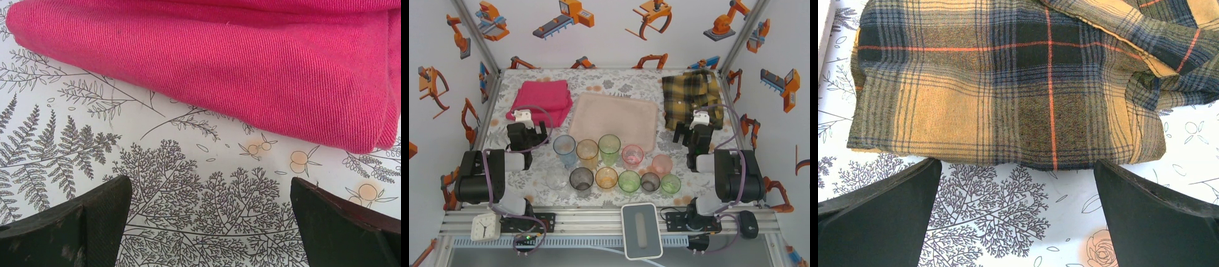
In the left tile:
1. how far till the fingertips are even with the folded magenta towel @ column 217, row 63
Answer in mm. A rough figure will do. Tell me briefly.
Around 59 millimeters forward.
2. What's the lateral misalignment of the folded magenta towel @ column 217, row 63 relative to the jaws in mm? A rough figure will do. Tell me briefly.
4 millimeters right.
